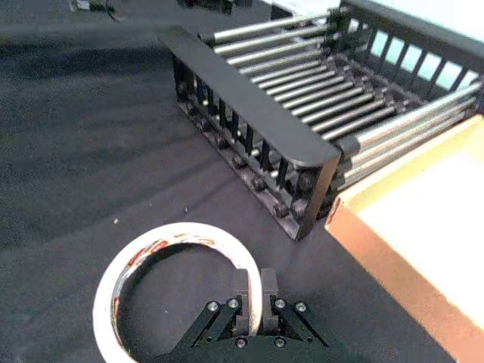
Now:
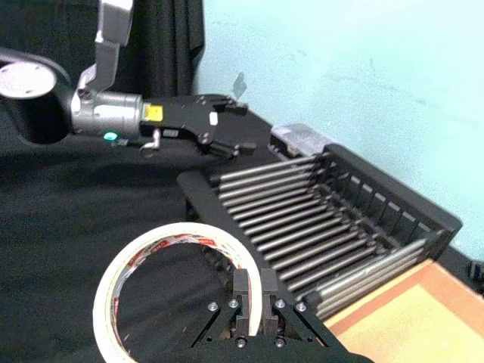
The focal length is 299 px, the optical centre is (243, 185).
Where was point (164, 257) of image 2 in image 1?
[156, 140]
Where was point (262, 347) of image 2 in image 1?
on the gripper
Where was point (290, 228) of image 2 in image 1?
[304, 100]
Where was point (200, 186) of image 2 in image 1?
[189, 41]
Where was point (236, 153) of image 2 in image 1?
[231, 1]
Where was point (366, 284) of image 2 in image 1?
[409, 137]
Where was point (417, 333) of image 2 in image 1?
[463, 196]
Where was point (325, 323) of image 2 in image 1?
[360, 183]
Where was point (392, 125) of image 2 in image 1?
out of view
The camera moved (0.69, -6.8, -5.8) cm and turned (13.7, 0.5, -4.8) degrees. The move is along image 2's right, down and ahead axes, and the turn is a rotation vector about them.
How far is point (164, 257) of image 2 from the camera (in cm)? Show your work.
In image 1: (156, 140)
Lens distortion: small
Without the rotation = (156, 140) rotated by (-13.7, -0.5, 4.8) degrees = (155, 205)
Shift in y = 205 - 257 = -52 px
Pixels from centre = 205 - 185 = 20 px
Depth = (focal length * move down - pixels from centre * move ahead) / shift = (299 * (-6.8) - 20 * (-5.8)) / (-52) = (-2033.2 - (-116)) / (-52) = -1917.2 / (-52) = 36.9 cm
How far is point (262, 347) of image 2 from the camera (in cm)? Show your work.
In image 1: it moves with the camera, so can't triangulate
Depth ~ 11.7 cm
